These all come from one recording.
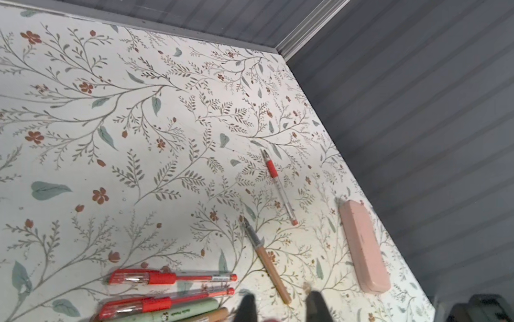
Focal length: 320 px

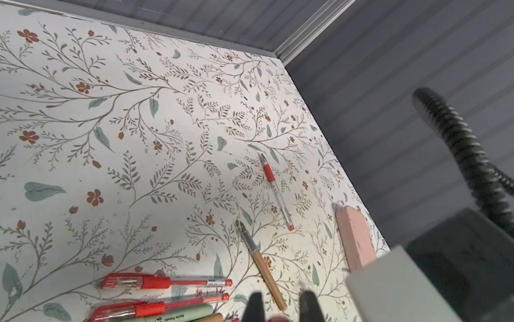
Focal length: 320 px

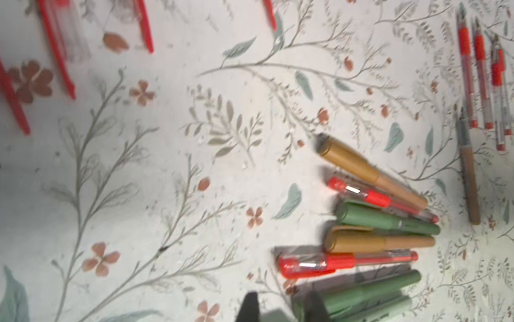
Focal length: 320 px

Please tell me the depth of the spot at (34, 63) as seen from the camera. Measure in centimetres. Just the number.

14.3

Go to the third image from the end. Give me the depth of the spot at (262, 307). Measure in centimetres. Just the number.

42.7

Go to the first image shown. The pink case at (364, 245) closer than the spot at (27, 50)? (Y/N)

N

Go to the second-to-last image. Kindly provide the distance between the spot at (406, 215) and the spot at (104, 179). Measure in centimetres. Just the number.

70.9

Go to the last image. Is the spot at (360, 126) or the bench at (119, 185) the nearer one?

bench at (119, 185)

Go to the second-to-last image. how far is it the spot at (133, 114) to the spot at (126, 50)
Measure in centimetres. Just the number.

10.7

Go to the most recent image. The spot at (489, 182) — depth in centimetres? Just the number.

38.6

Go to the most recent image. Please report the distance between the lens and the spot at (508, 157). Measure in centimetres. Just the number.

42.5

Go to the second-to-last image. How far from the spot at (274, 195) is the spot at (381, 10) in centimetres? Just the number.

53.6

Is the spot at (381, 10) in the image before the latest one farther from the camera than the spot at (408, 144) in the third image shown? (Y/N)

Y

